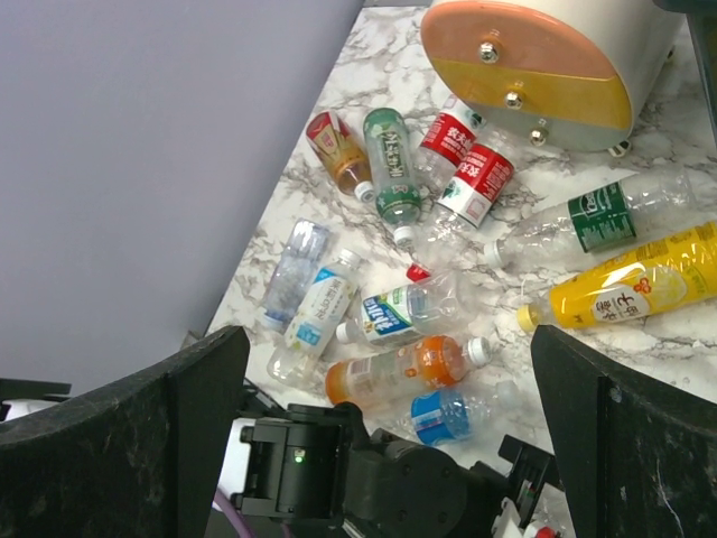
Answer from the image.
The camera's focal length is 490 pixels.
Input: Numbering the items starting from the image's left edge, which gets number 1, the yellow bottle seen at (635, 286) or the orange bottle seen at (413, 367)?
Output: The orange bottle
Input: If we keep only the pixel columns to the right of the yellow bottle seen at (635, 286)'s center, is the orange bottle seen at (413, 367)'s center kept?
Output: No
